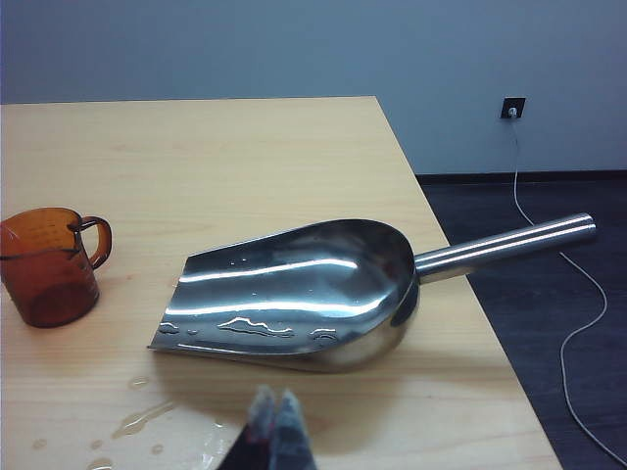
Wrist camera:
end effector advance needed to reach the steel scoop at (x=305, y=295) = 0.170 metres
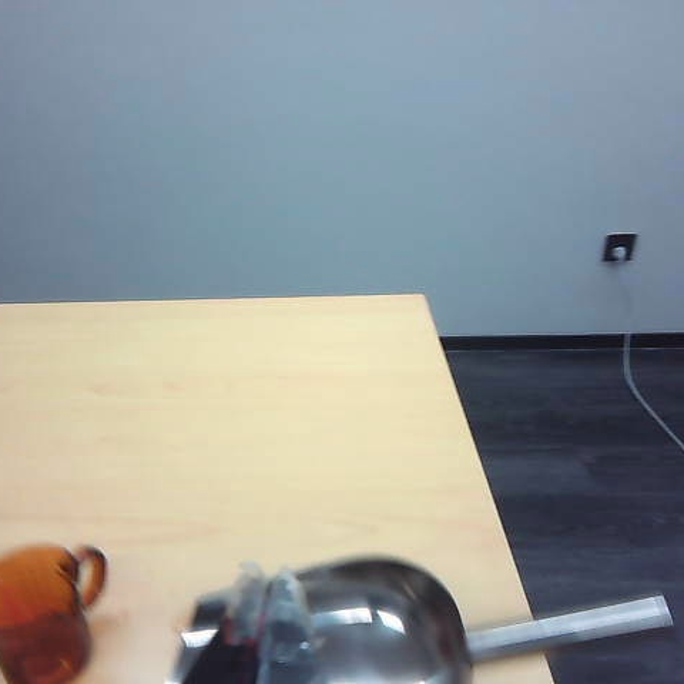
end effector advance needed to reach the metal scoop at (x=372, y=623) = 0.169 metres
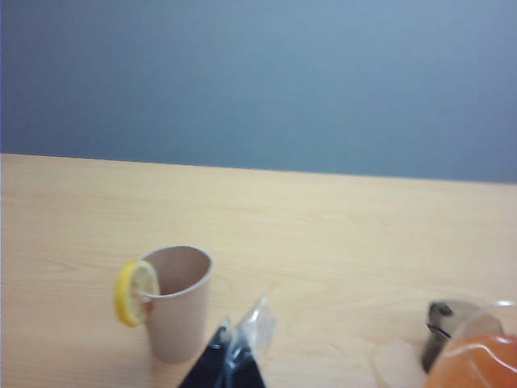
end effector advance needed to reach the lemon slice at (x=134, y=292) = 0.157 metres
